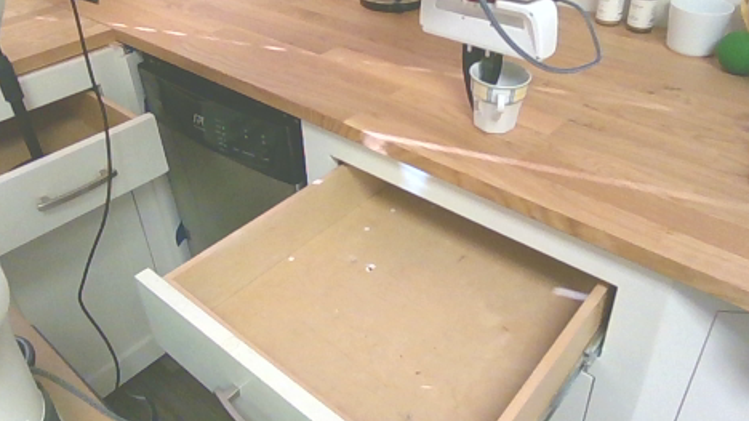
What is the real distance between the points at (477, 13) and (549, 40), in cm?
10.3
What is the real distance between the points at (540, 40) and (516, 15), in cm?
4.6
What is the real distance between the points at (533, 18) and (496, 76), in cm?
12.1
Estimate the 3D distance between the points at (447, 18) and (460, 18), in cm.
2.2
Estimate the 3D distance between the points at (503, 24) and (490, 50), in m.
0.047
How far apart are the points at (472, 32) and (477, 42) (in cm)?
1.4
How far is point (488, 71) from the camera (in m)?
0.837
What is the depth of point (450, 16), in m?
0.839
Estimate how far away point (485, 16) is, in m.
0.802
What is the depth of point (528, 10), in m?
0.743
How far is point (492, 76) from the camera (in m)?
0.837
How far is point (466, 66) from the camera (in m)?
0.861
